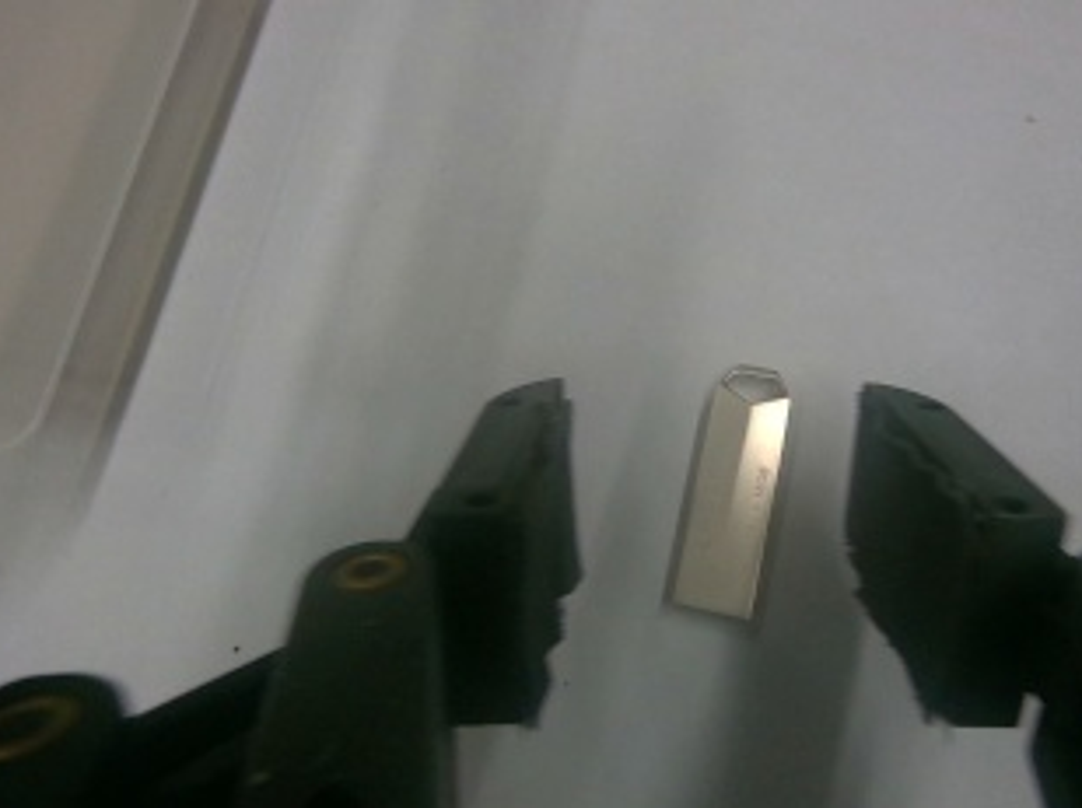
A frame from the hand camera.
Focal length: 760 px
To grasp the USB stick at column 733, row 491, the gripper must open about 0.5 in.
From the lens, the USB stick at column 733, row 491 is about 4.7 in away.
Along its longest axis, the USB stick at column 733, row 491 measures 1.5 in.
